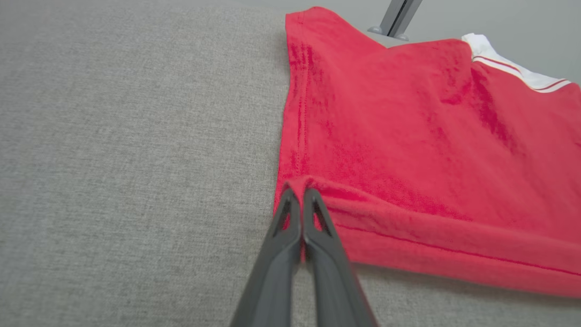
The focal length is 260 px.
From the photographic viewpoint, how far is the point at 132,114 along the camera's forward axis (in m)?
0.18

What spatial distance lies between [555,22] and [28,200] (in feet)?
3.20

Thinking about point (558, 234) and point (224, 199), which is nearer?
point (224, 199)

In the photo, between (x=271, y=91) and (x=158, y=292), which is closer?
(x=158, y=292)

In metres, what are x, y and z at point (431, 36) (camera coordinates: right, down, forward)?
(0.355, -0.321, 0.641)

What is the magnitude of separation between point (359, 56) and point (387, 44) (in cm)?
6.4

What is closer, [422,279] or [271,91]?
[422,279]

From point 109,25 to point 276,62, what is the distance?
0.15 m

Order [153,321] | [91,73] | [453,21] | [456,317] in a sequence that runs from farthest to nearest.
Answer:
[453,21]
[91,73]
[456,317]
[153,321]

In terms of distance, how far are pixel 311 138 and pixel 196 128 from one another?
0.08 m

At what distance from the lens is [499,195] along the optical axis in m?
0.19

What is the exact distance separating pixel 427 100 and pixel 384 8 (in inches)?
19.13

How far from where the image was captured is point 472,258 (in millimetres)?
141

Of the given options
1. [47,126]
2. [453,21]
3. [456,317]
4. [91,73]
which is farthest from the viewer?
[453,21]

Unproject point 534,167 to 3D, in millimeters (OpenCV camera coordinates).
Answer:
(221, 3, 217)

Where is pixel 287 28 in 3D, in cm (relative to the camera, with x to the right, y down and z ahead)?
(-0.2, -12.5, 24.8)

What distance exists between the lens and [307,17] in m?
0.27

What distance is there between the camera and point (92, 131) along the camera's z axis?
16.8 cm

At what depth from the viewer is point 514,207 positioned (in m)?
0.19

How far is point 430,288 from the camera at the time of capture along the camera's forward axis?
0.474ft

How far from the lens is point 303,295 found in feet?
0.42

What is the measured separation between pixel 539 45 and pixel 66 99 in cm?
95.7

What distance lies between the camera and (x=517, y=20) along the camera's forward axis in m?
0.59
